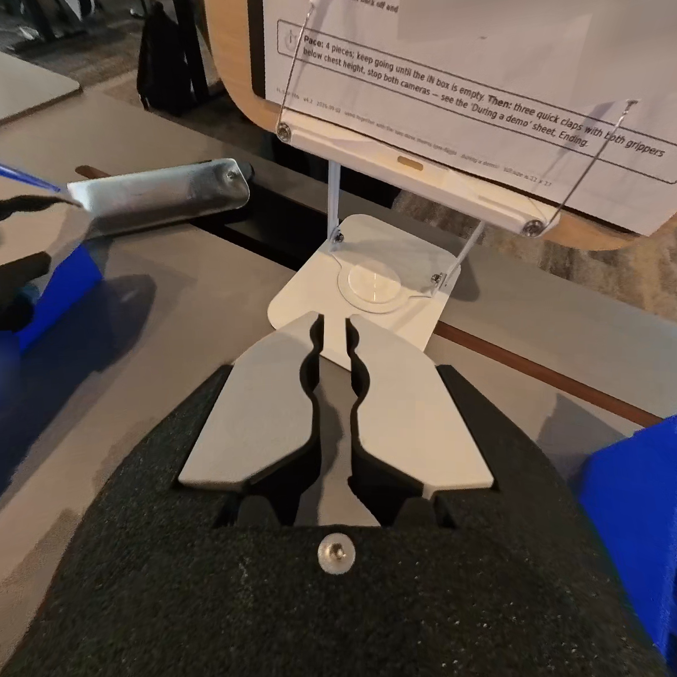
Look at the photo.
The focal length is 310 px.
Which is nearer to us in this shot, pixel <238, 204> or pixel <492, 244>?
pixel <238, 204>
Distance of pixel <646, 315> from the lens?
40.3 cm
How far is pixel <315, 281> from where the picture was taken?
36.1 cm
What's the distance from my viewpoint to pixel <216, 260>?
36.4 cm
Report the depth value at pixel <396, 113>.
20.9 cm
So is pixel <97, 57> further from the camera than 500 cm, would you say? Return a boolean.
false
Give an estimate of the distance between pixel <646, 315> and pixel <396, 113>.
42.6 cm
